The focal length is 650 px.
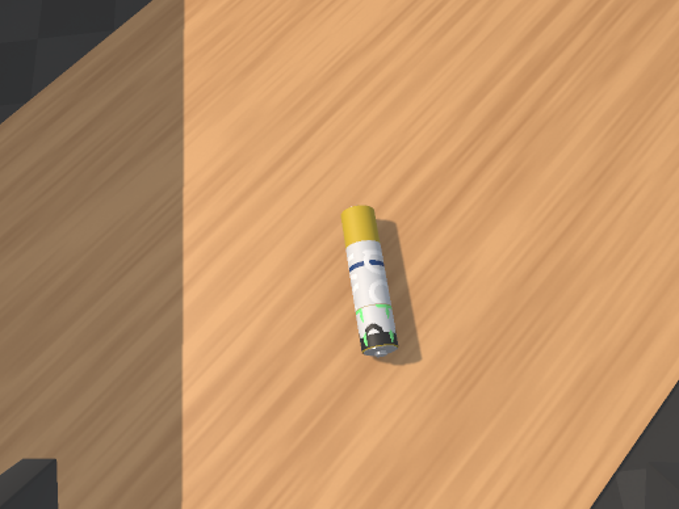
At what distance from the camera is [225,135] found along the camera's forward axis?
21.9 cm

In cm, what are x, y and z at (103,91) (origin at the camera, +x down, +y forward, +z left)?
(-5.8, 23.0, 8.3)

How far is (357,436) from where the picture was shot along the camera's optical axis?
17.9cm

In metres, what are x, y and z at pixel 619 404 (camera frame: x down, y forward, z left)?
(0.041, 0.177, -0.077)

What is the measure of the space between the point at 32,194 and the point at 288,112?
89 millimetres

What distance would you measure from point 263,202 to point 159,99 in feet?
0.19

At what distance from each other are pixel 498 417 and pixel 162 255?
11.2cm

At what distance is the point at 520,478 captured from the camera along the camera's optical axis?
17.2cm

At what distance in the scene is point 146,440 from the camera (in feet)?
0.60

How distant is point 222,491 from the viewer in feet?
0.58

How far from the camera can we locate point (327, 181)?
210 mm

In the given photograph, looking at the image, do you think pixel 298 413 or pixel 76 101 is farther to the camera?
pixel 76 101

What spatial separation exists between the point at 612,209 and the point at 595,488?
83 mm

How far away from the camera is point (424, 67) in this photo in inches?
8.84

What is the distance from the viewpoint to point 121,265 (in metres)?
0.20
